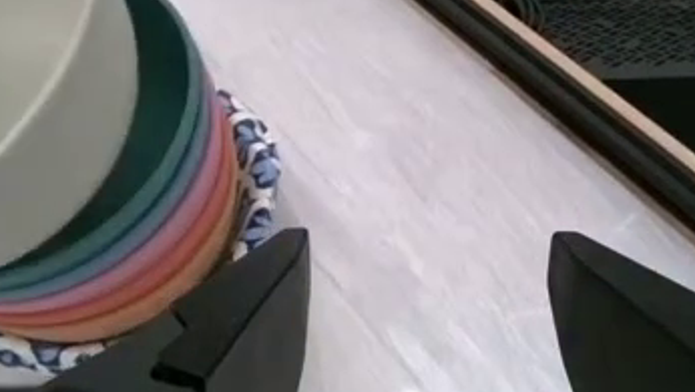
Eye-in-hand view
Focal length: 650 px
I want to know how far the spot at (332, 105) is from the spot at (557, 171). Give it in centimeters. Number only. 15.6
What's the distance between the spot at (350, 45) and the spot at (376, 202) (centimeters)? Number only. 13.9
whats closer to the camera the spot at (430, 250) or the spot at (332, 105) spot at (430, 250)
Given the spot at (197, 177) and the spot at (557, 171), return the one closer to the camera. spot at (197, 177)
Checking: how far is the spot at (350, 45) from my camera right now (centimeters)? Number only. 47.9
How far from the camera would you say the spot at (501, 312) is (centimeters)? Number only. 35.9
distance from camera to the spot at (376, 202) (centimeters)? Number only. 40.4
